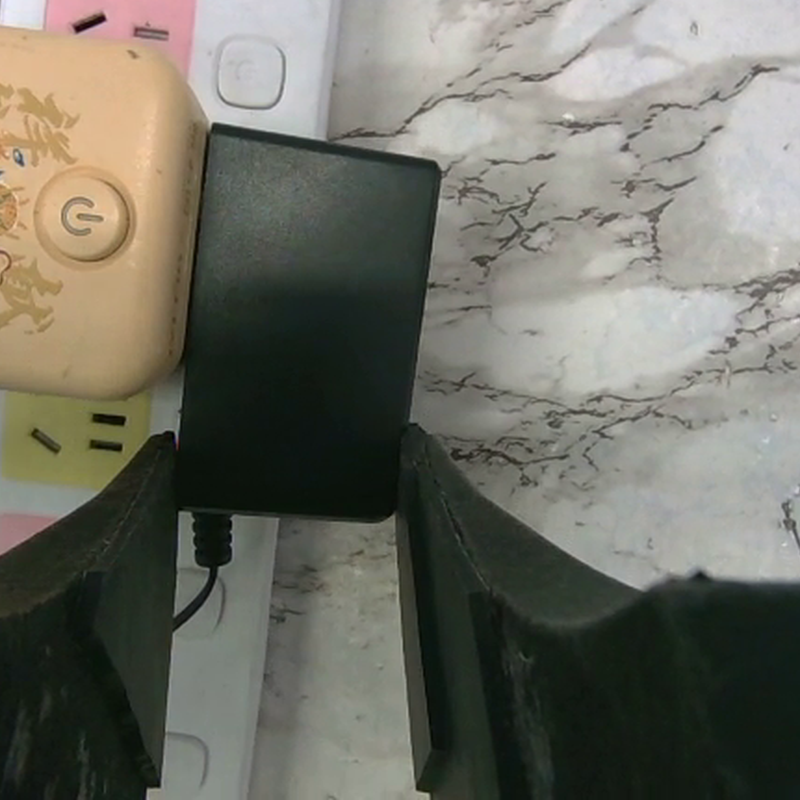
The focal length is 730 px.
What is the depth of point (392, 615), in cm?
19.5
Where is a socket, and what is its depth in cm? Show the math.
Pixel: (88, 6)
Edges: (46, 11), (191, 32)
Apparent size = sqrt((191 - 46)^2 + (32 - 11)^2) = 147 px
Physical size: about 3.3 cm
Depth = focal length * physical size / apparent size = 730 * 3.3 / 147 = 16.4 cm
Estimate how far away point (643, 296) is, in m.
0.176
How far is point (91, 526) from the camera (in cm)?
9.8
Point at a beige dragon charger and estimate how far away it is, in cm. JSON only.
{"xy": [8, 173], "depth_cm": 10.8}
